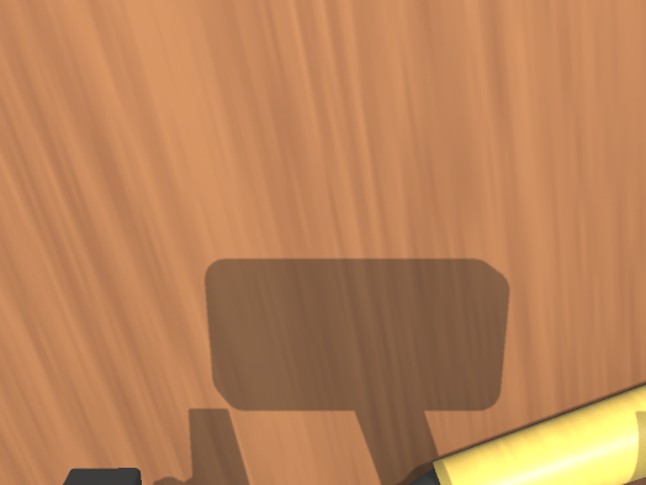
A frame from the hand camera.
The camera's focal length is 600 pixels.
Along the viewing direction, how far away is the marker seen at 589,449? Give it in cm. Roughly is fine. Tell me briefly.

About 15 cm from the camera.

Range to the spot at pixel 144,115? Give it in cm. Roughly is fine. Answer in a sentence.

The depth is 13 cm.

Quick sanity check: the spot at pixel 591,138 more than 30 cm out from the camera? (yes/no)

No.

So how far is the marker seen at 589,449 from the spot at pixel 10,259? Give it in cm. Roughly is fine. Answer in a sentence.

It comes to 14 cm.

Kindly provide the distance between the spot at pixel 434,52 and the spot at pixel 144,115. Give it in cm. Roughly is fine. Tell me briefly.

Around 6 cm.

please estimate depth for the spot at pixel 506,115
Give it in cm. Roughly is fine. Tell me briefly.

Depth: 13 cm.

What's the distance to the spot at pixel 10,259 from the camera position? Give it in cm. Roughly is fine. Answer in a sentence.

It's roughly 13 cm from the lens.

